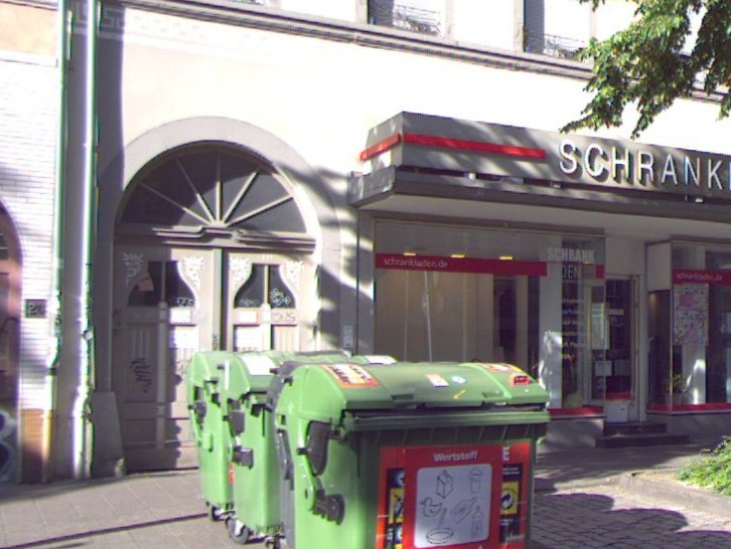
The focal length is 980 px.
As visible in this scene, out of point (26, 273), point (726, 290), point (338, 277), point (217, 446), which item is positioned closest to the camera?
point (217, 446)

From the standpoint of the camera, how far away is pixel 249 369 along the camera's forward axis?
23.7 ft

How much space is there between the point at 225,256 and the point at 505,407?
25.3 ft

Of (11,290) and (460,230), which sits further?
(460,230)

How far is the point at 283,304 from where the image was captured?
12755 millimetres

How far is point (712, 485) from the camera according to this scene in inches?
362

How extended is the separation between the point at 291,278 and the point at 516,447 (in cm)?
772

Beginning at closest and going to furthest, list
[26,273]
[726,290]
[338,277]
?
[26,273] → [338,277] → [726,290]

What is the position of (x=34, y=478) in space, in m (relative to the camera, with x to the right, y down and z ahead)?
(-3.46, 2.11, 11.19)

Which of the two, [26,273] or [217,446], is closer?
[217,446]

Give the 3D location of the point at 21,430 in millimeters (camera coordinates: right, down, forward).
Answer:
(-3631, 1629, 11368)

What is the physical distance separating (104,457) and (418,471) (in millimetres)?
7360

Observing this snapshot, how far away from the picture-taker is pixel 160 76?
12136mm

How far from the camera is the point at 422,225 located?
45.0 feet

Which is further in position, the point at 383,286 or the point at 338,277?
the point at 383,286

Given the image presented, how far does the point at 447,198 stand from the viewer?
12.3 metres

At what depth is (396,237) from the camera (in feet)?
44.9

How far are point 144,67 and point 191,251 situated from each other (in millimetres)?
2098

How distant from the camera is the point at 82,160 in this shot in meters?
11.7

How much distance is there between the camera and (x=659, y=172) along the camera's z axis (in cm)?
1288

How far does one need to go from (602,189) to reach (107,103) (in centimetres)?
597

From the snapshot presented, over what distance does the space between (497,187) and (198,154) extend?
5.09 meters

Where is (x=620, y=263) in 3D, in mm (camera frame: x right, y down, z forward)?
(4009, -186, 15003)
